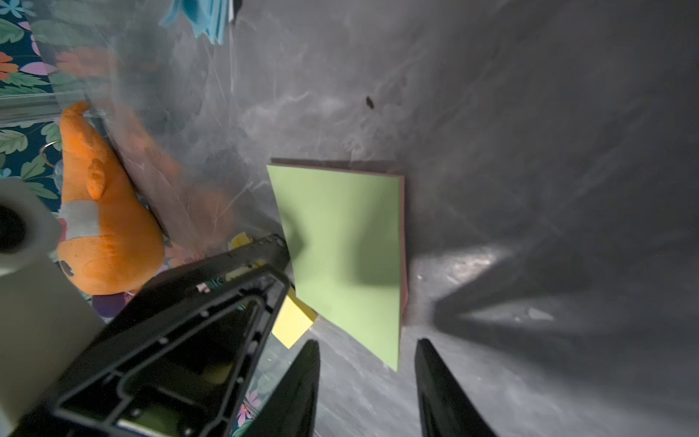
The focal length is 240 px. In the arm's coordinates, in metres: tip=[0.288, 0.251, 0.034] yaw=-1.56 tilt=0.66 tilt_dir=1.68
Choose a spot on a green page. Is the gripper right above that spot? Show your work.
Green page: at (340, 210)
Spot straight below the gripper: (389, 317)
Offset right in the picture ≈ -0.027 m
Offset up in the picture ≈ 0.041 m
Picture right, in the arm's axes = (cos(yaw), sin(yaw)) = (cos(-1.56), sin(-1.56)) = (0.011, -1.000)
Picture up, in the arm's axes = (-sin(yaw), cos(yaw)) = (1.000, 0.011)
Move = offset right · picture right + offset up · picture up = -0.027 · (0.011, -1.000) + 0.041 · (1.000, 0.011) = (0.041, 0.027) m
Target = tip + move = (0.288, 0.251) + (0.041, 0.027) = (0.329, 0.278) m
Length of the move = √(0.041² + 0.027²) = 0.049 m
Lined up (within 0.02 m)? 0.049 ≥ 0.02, so no
